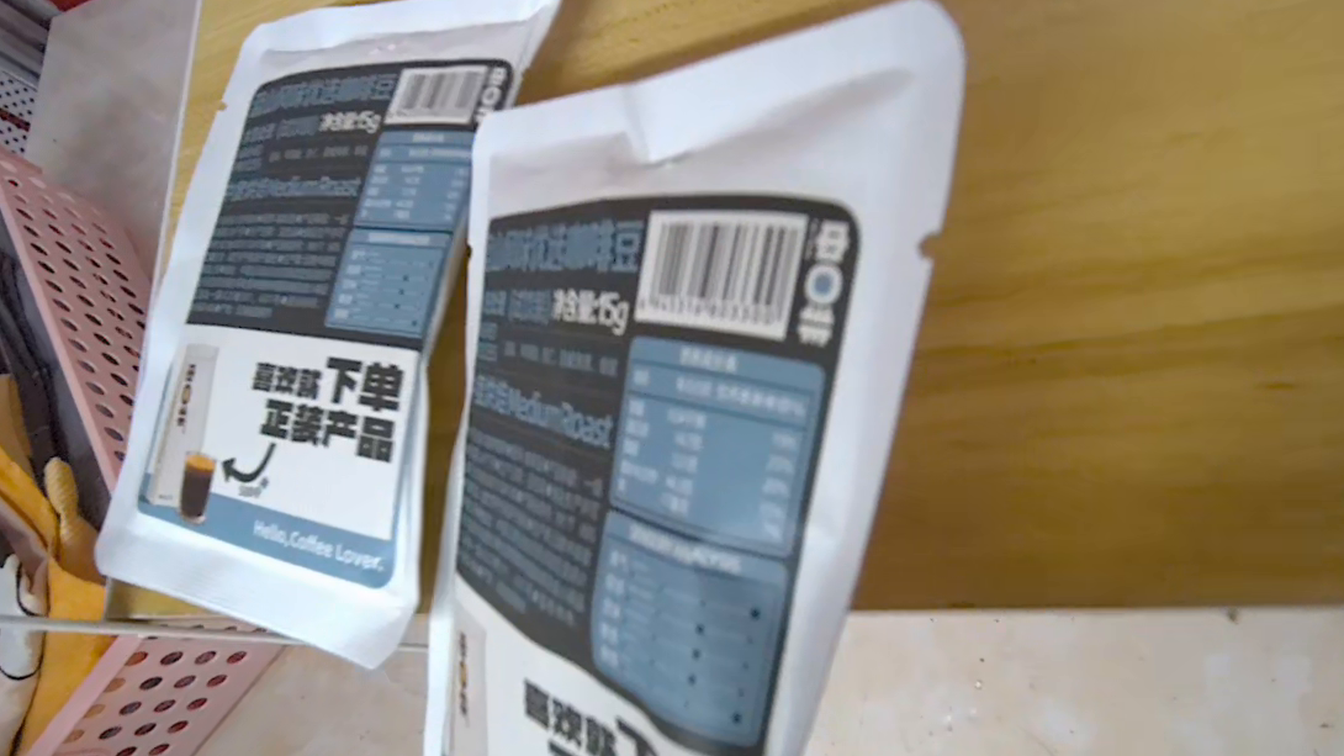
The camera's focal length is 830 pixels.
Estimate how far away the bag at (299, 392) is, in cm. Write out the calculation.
True size ~ 12.6 cm
Edge pixels: (246, 620), (390, 3)
Size in the image = sqrt((390 - 246)**2 + (620 - 3)**2) = 634 px
Depth = focal length * true size / size in the image = 830 * 12.6 / 634 = 16.5 cm
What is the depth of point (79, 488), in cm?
36.8
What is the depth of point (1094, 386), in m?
0.118
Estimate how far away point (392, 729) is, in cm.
36.3
